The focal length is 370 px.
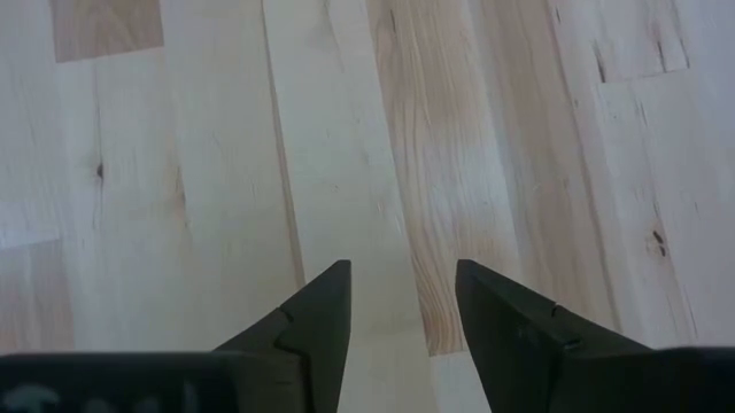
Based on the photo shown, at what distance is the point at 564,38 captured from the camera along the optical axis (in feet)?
0.524

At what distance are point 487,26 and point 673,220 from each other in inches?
4.48

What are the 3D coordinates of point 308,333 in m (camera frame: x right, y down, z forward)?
(-0.010, 0.021, 0.063)

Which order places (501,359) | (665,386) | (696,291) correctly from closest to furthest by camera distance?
(665,386), (501,359), (696,291)

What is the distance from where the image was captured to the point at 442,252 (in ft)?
0.507

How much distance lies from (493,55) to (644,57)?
2.59 inches

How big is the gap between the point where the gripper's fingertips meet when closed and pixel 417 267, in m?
0.046

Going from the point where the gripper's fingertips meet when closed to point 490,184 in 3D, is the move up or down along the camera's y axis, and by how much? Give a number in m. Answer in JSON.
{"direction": "up", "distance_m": 0.029}

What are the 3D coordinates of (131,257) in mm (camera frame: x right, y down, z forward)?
(-99, 20, 154)

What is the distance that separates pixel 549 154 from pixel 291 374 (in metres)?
0.145

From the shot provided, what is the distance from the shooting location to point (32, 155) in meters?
0.157

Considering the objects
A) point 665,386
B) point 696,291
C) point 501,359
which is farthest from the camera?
point 696,291

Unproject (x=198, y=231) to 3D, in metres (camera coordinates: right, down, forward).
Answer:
(-0.071, 0.009, 0.155)

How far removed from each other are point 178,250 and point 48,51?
0.104 meters

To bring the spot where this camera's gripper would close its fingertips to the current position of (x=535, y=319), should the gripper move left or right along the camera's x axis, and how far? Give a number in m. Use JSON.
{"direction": "right", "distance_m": 0.020}

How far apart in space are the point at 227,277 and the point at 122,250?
46 millimetres

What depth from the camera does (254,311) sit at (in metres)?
0.153

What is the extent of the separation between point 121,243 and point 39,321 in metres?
0.047

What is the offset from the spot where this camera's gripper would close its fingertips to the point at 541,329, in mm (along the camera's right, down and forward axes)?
(19, 3, -44)

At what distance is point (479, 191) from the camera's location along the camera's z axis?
0.510 ft

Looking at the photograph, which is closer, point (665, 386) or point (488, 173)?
point (665, 386)

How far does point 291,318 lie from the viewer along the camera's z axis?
6.8 centimetres

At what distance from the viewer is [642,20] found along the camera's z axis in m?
0.160

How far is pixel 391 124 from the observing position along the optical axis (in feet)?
0.516

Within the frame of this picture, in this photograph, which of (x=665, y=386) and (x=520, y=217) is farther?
(x=520, y=217)

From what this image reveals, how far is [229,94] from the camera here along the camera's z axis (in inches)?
6.22

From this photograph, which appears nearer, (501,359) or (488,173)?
(501,359)
